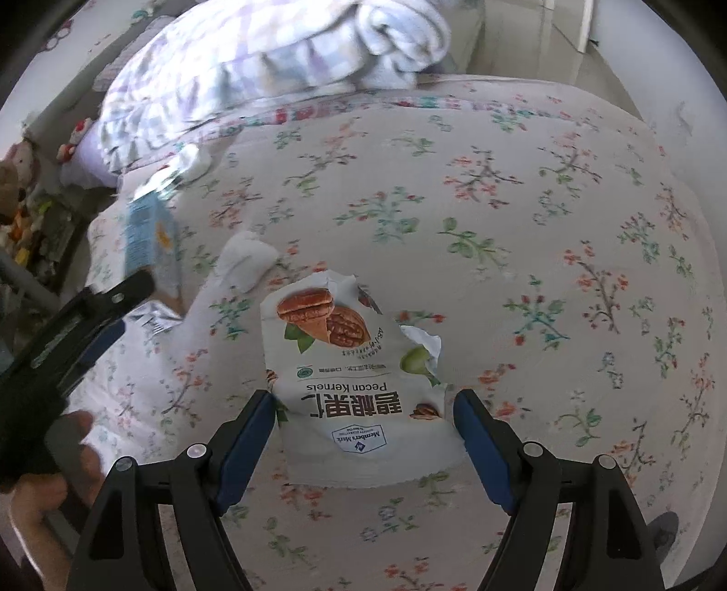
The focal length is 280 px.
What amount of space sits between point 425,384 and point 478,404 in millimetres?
24

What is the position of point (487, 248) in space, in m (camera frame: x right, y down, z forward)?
(0.073, -0.029, 0.155)

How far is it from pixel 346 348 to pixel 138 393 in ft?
0.69

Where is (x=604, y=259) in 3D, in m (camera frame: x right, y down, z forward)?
(0.156, -0.028, 0.134)

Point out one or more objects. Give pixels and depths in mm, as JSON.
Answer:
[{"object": "crumpled white tissue", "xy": [247, 263], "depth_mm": 188}, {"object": "torn white pecan snack bag", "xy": [354, 378], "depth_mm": 110}]

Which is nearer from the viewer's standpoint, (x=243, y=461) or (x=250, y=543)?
(x=243, y=461)

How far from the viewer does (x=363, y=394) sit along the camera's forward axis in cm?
10.6

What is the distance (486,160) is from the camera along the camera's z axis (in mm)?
175

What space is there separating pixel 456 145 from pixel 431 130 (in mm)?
25

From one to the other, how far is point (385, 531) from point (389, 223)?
0.18 metres

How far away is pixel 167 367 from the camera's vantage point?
0.18 metres

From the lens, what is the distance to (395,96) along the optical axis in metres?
0.22

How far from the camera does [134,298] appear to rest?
0.13 m

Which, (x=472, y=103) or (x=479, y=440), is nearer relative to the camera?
(x=479, y=440)

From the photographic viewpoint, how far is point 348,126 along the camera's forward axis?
21.2 centimetres

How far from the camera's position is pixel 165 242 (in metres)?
0.19

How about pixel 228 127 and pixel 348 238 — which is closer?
pixel 348 238

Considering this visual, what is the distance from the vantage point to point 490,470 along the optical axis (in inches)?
2.70
